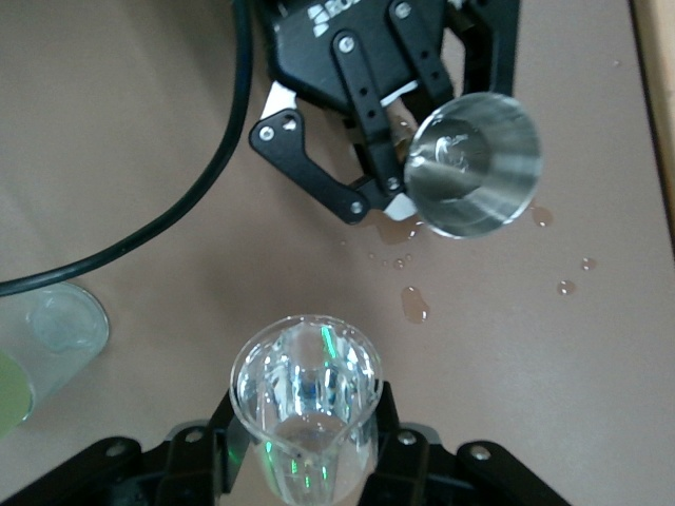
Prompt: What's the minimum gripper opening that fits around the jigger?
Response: 5.0 centimetres.

